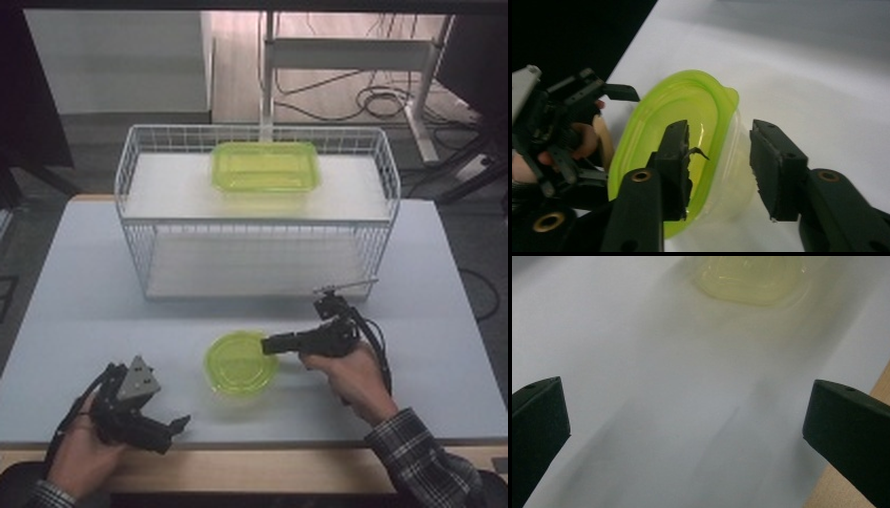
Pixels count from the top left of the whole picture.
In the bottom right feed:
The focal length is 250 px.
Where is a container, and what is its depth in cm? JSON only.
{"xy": [749, 279], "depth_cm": 15.7}
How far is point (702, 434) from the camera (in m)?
0.116
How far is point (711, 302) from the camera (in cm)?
15.0
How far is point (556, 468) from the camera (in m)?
0.111
